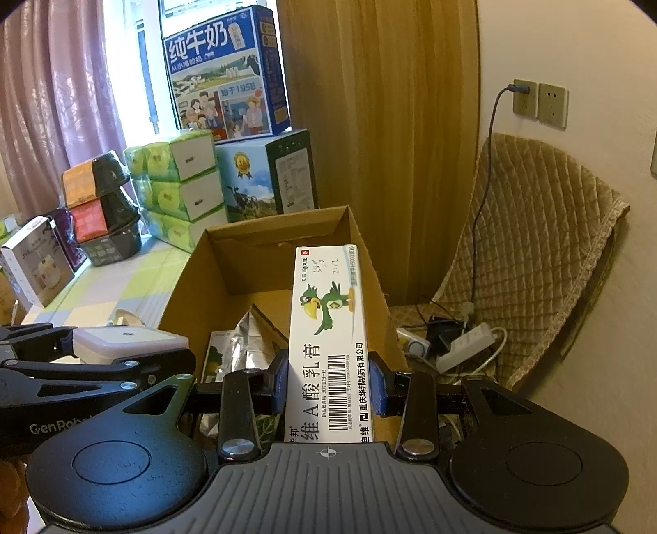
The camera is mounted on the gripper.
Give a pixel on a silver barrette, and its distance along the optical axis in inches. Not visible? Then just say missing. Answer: missing
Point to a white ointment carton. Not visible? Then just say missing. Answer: (329, 329)
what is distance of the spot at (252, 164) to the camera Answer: 21 inches
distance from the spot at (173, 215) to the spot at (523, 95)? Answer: 32 inches
